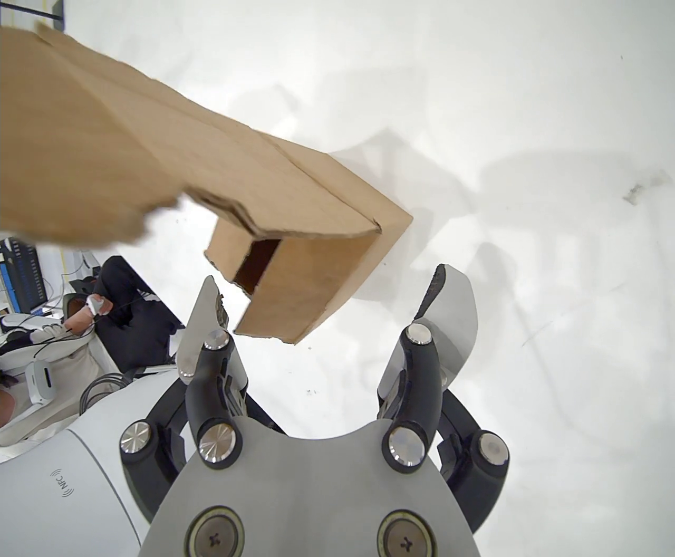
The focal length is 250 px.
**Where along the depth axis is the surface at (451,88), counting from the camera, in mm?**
134 mm

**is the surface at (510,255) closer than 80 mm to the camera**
No

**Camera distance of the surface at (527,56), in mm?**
112 mm

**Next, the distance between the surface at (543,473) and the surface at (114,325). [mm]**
1209 mm

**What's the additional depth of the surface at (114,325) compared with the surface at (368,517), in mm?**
867 mm

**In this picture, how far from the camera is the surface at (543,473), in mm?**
158 mm

